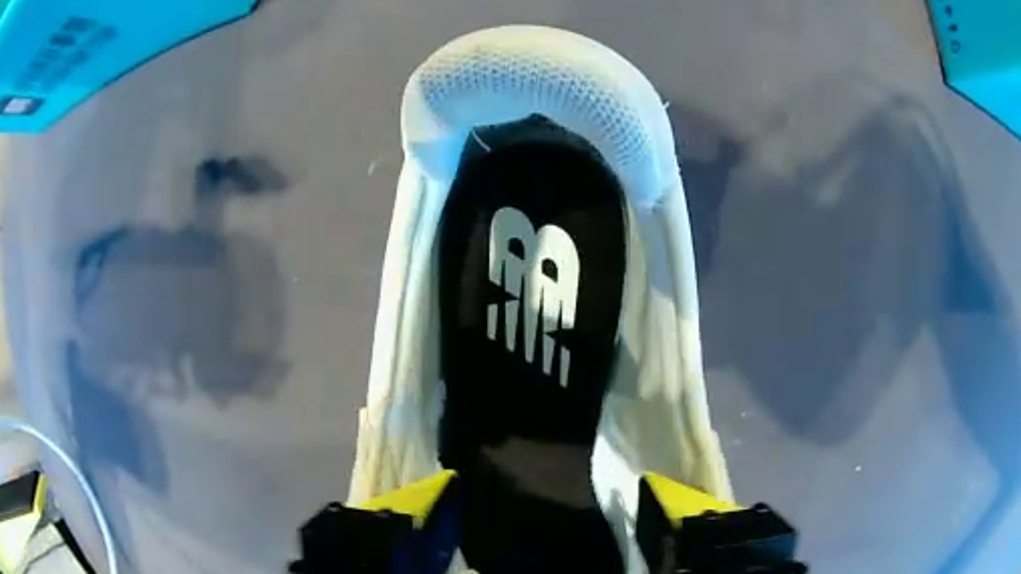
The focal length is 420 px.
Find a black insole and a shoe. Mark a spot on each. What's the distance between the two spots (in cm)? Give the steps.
Black insole: pixel (532, 222), depth: about 12.9 cm
Shoe: pixel (536, 359), depth: about 14.2 cm
Difference in the image plane: about 4.3 cm
Depth difference = 14.2 - 12.9 = 1.3 cm
Total distance = sqrt(difference in the image plane^2 + depth difference^2) = sqrt(4.3^2 + 1.3^2) = 4.5 cm
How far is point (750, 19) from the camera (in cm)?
14.6
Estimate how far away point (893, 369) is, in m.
0.18
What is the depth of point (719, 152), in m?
0.16
